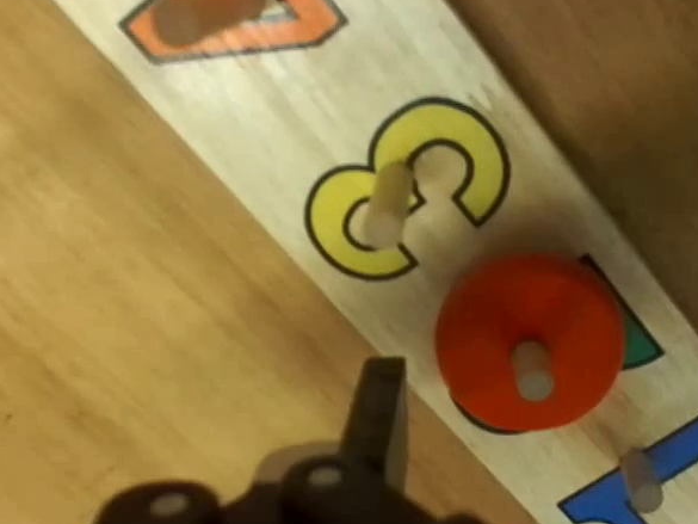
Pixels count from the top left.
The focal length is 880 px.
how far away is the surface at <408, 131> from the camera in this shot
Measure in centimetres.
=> 17.1 centimetres.
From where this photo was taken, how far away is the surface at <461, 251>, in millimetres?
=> 179 millimetres.
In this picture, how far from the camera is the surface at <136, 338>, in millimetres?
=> 198 millimetres.
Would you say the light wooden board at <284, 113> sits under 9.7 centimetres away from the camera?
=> No.
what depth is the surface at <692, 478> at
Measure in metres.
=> 0.193 metres.
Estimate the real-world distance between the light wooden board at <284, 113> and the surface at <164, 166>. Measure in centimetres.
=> 2.8 centimetres.
